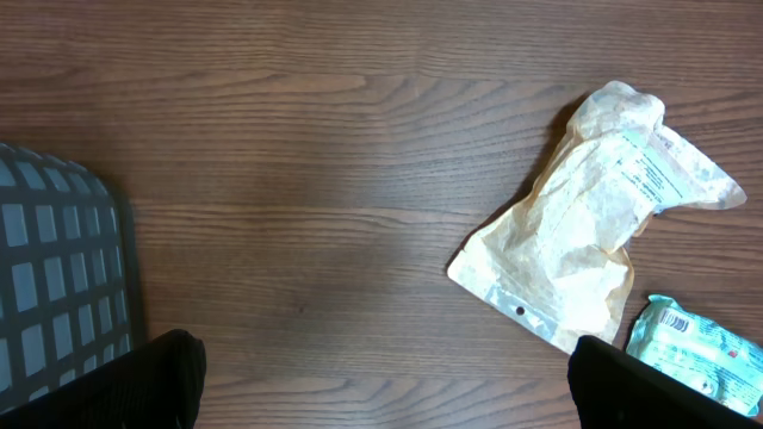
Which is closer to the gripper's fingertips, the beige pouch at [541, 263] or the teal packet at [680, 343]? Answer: Nearer: the beige pouch
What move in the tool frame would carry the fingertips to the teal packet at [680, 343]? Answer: 27.0 cm right; 18.5 cm down; 19.1 cm forward
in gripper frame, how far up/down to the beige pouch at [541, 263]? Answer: 11.0 cm down
